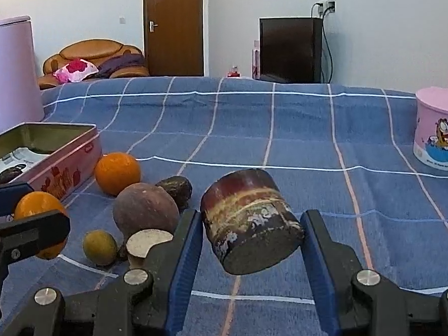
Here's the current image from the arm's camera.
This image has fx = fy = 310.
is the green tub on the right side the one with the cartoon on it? The tub on the right with the cartoon is pink, not green.
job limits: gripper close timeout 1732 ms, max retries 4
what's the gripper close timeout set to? 1732 ms
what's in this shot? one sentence A gripper's jaws are around a dark reddish-brown chunk with a worn, patchy surface, above a blue striped cloth with fruit and containers on it.
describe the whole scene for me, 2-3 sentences A table covered in a blue cloth with white and orange lines holds orange fruit, a round purplish-brown item, a small greenish-brown one, an open pink box and a pink tub. Two gripper jaws with blue inner faces are either side of a dark reddish-brown chunk in the foreground. Behind the table are a brown leather seat with fabric piled on it, a wooden door and a dark screen against a pale wall.
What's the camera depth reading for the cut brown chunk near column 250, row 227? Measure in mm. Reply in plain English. 100 mm from the camera.
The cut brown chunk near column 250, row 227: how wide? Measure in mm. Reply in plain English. My estimate is 31 mm.
